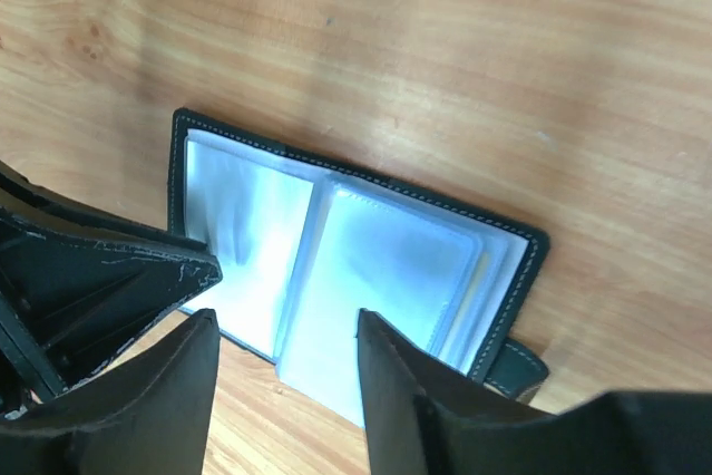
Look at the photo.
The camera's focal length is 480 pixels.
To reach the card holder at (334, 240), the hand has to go right.
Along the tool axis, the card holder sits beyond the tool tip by five centimetres.
